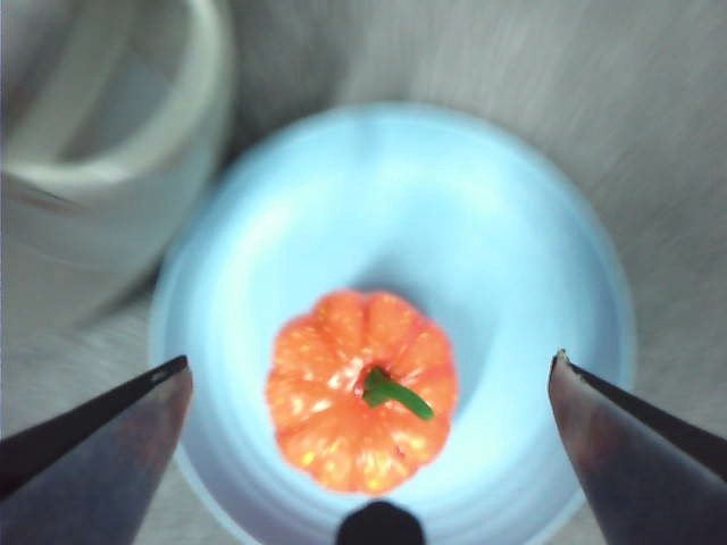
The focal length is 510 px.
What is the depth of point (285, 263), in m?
0.248
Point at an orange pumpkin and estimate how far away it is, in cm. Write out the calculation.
Pixel: (361, 392)
Edge pixels: (353, 491), (369, 294)
Span in the image = √((369 - 353)² + (491 - 294)²) = 198 px
True span ≈ 7.2 cm
Depth = focal length × true span / span in the image = 510 × 7.2 / 198 = 18.5 cm
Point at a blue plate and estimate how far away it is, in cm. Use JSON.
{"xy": [420, 203], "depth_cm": 25.0}
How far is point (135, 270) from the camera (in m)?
0.216
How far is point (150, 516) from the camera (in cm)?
23.9
